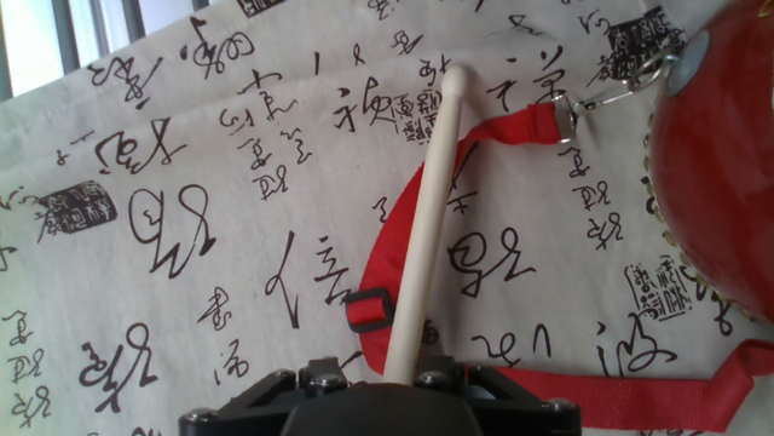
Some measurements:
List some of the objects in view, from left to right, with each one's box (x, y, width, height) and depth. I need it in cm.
red strap: [347, 103, 427, 329]; 27.1 cm
red drum: [649, 0, 125, 322]; 22.2 cm

